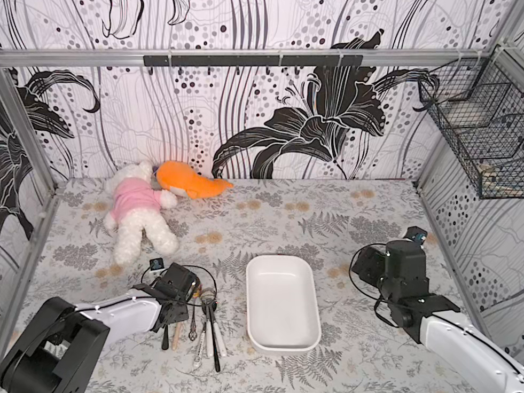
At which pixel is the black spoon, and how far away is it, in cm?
(212, 345), 90.0 cm
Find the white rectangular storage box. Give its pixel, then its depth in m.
(282, 313), 0.944 m
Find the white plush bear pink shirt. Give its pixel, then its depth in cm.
(136, 207), 104.9 cm
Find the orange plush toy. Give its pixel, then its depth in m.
(177, 175), 1.169 m
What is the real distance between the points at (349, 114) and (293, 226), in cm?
35.2
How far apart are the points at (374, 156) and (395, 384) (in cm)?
67.3
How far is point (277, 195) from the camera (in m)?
1.212
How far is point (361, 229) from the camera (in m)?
1.127
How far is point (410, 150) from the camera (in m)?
1.193
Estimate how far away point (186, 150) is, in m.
1.189
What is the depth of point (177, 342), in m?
0.908
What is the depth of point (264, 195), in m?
1.213
